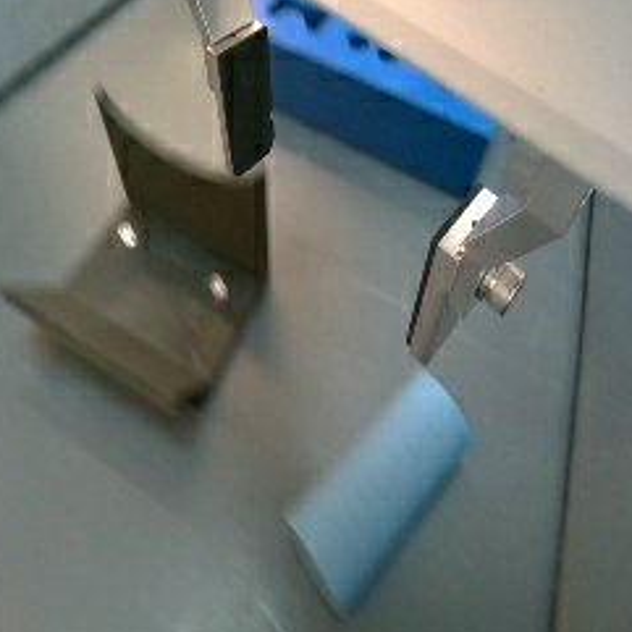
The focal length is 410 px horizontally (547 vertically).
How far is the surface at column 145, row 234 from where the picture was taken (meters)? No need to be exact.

0.29 meters

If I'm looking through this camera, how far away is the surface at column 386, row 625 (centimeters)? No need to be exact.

20 centimeters

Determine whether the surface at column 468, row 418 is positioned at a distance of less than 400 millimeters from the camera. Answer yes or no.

yes

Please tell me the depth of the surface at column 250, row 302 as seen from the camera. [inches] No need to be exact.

11 inches

